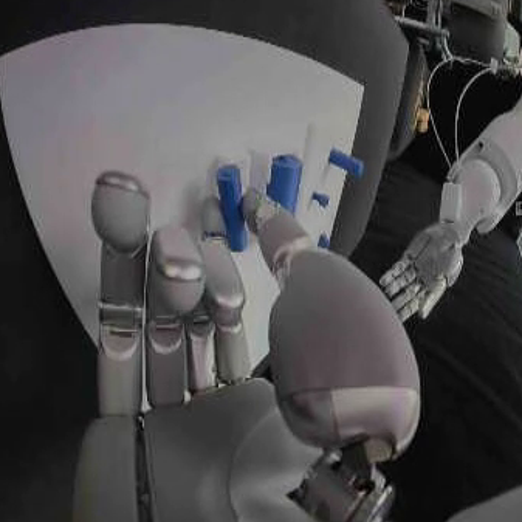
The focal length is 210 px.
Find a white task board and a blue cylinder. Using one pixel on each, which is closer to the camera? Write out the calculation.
White task board: pixel (163, 106), depth ≈ 9.9 cm
Blue cylinder: pixel (282, 188), depth ≈ 16.0 cm
Depths: 9.9 < 16.0
Closer: white task board
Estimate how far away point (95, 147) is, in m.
0.081
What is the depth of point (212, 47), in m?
0.103
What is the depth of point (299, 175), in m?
0.162
